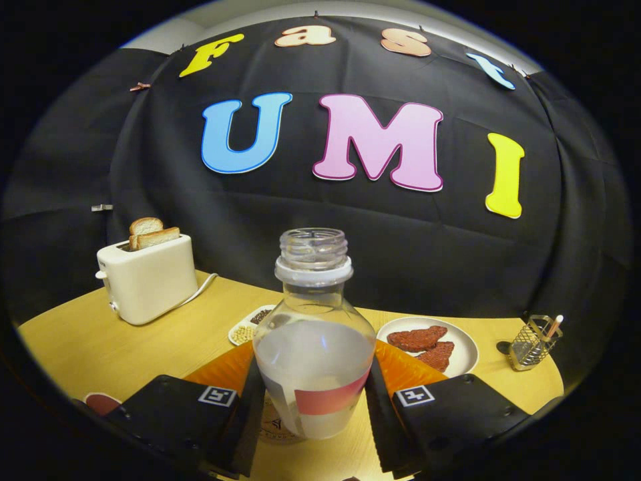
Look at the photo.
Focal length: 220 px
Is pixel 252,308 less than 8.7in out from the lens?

No.

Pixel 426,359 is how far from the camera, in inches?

10.6in.

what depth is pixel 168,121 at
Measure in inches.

23.4in.

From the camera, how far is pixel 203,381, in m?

0.071m.

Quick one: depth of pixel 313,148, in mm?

539mm.

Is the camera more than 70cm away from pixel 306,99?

No.

